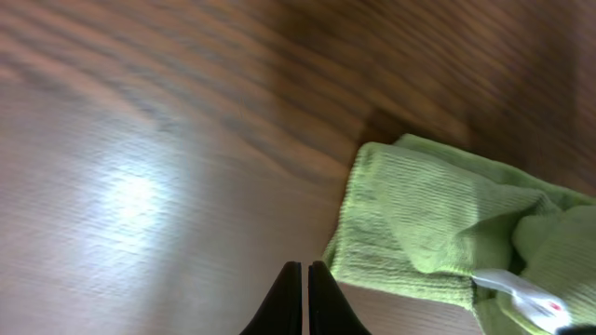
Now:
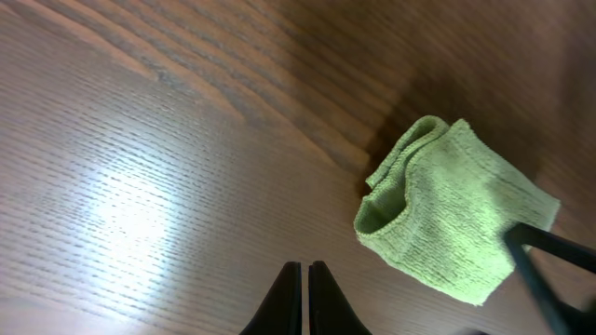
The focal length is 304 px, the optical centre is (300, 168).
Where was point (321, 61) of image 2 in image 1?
[251, 40]
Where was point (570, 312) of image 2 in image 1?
moved
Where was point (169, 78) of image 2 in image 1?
[42, 79]
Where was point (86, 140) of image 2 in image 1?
out of view
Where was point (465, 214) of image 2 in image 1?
moved
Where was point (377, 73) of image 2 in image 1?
[330, 50]
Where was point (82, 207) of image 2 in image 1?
out of view
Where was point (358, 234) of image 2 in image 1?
hidden
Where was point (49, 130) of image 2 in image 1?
out of view
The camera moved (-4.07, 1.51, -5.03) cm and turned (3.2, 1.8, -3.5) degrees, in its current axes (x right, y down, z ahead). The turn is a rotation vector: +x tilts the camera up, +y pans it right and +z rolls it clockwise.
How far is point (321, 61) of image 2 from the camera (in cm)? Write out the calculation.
Same point in image 1: (251, 40)
Lens distortion: small
Corrected for the turn = (251, 40) rotated by (-3.2, -1.8, 3.5) degrees = (250, 56)
Parallax in x = 250 - 321 = -71 px
Pixels from centre = 250 - 300 = -50 px
Depth = (focal length * move right - pixels from centre * move ahead) / parallax = (304 * (-4.07) - (-50) * (-5.03)) / (-71) = (-1237.28 - 251.5) / (-71) = -1488.78 / (-71) = 21.0 cm
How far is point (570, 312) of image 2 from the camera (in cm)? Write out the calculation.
Same point in image 1: it moved, so can't triangulate
Estimated depth ≈ 17.2 cm
